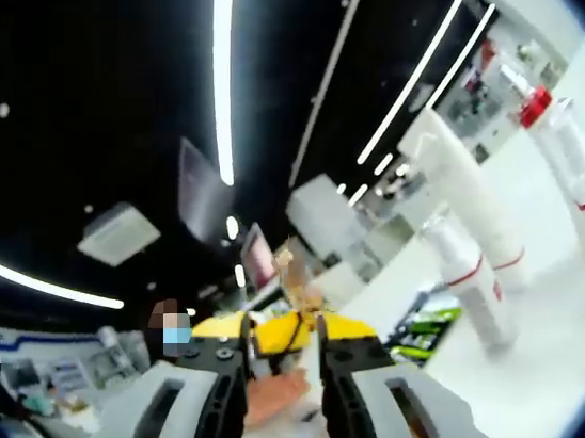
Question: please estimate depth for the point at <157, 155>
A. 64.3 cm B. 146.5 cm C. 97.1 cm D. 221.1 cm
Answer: D

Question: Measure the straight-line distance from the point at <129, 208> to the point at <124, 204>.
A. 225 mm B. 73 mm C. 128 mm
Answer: C

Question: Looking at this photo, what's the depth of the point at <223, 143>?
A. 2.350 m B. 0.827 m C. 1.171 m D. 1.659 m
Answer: A

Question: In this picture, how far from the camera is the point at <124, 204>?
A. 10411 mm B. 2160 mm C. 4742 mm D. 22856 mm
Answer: B

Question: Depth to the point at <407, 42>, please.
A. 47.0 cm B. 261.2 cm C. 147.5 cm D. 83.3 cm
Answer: B

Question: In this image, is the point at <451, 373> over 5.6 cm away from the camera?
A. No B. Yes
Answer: B

